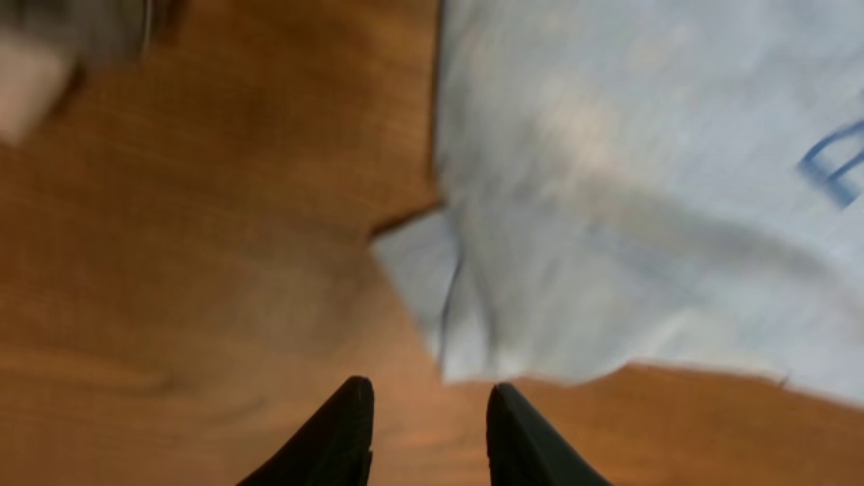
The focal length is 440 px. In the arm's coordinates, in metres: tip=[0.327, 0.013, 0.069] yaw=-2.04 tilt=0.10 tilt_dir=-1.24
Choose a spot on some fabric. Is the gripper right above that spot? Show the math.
Fabric: at (643, 235)
Going straight down, the gripper lands at: (418, 255)
Error right in the image ≈ 0.088 m
Error up in the image ≈ 0.008 m
Image right, in the arm's axes = (cos(yaw), sin(yaw)) = (cos(-2.04), sin(-2.04)) = (-0.452, -0.892)
Image up, in the arm's axes = (-sin(yaw), cos(yaw)) = (0.892, -0.452)
Move = error right * image right + error up * image up = 0.088 * (-0.452, -0.892) + 0.008 * (0.892, -0.452) = (-0.033, -0.082) m
Target = tip + move = (0.327, 0.013) + (-0.033, -0.082) = (0.294, -0.069) m
Distance to move = sqrt((-0.033)^2 + (-0.082)^2) = 0.088 m
Lined up (within 0.02 m)? 0.088 >= 0.02, so no
